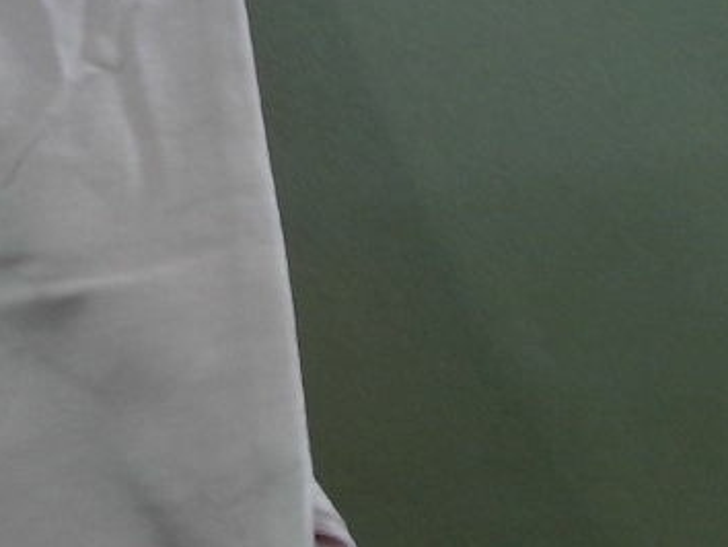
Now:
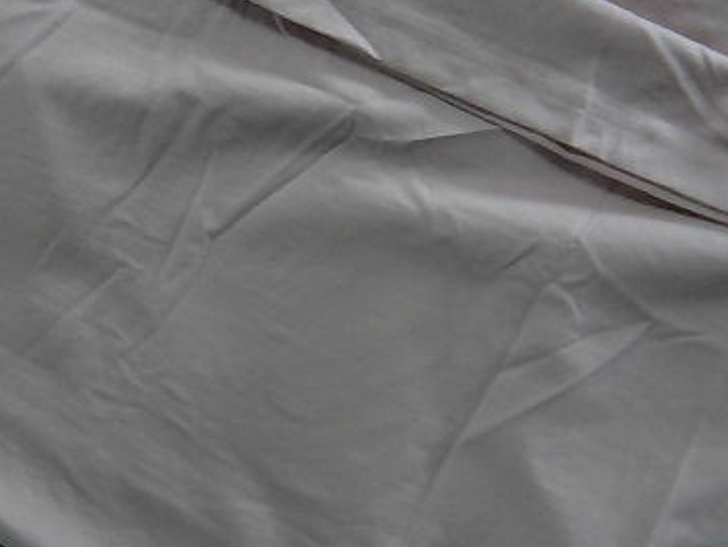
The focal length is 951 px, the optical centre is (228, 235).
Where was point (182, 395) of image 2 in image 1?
out of view
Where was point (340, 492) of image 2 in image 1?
out of view
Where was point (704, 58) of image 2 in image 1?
out of view
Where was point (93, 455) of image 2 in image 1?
out of view
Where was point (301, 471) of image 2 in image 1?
out of view
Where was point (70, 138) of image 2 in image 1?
out of view
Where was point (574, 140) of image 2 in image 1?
out of view
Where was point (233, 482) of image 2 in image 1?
out of view
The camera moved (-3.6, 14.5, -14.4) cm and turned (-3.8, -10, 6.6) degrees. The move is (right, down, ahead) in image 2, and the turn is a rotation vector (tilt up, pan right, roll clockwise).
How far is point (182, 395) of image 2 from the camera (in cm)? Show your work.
Same point in image 1: out of view, so can't triangulate
Depth by eye ~ 36.8 cm
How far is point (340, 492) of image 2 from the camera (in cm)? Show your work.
Same point in image 1: out of view, so can't triangulate
Depth by eye ~ 35.5 cm
